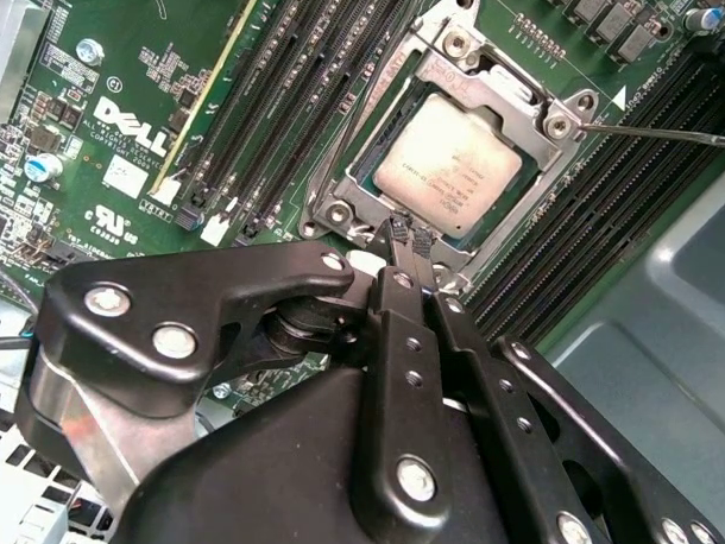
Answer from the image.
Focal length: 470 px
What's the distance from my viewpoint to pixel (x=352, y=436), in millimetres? Approx. 75 millimetres.
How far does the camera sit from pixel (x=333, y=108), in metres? Approx. 0.162 metres.
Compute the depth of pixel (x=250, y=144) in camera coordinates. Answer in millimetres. Approx. 165 millimetres.
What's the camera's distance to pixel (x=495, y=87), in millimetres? Approx. 155 millimetres.
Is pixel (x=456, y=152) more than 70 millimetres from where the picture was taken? Yes.
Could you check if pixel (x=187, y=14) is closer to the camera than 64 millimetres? No.
